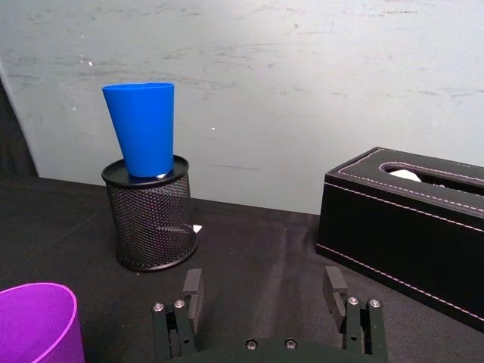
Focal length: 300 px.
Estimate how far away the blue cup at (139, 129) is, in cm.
26.8
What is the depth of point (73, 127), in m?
0.84
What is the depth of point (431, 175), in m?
0.30
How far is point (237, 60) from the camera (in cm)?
62.1
